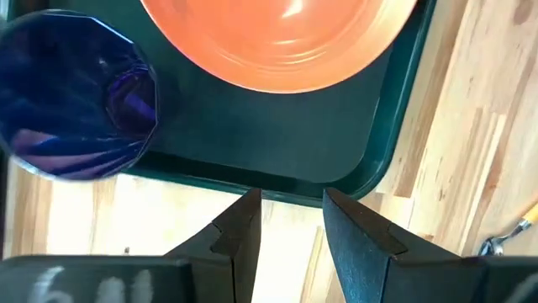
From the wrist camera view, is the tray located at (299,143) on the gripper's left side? No.
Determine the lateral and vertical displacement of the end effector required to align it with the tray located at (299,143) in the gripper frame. Right 19 millimeters / down 30 millimeters.
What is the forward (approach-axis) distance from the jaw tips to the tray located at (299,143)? Approx. 169 millimeters.
